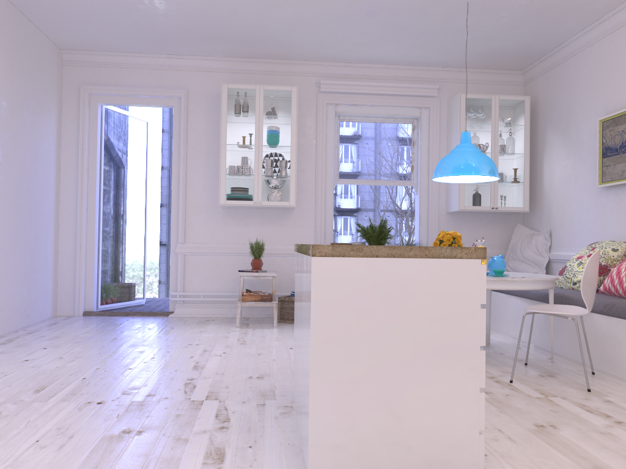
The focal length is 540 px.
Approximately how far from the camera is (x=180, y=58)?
6.10 meters

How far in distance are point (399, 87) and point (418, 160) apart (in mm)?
884

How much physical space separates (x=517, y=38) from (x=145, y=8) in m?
3.60

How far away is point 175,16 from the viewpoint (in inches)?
198

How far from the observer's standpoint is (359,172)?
6458 mm

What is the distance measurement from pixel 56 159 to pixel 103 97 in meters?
0.87

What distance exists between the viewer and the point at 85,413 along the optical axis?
2.64 m

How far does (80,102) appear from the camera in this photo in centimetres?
599

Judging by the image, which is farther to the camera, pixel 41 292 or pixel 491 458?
pixel 41 292

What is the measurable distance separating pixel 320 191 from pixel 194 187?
4.70 ft

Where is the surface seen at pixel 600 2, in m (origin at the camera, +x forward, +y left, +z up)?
(4.60, -2.44, 1.97)

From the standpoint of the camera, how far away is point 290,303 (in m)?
5.92

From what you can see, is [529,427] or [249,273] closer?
[529,427]

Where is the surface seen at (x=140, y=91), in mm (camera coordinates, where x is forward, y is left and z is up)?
(6077, 1929, 1600)

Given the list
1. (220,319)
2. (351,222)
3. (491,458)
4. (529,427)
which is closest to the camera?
(491,458)

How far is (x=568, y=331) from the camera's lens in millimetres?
4151

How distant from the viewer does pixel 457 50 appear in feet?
19.0

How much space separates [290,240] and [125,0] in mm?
2933

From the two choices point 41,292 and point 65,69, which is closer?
point 41,292

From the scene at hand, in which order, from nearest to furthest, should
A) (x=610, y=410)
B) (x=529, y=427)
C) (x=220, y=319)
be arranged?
(x=529, y=427) → (x=610, y=410) → (x=220, y=319)

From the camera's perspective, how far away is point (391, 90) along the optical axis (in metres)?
6.27

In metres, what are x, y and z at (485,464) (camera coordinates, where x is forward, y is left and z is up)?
(2.10, -0.67, -0.89)

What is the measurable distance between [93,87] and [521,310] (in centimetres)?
503
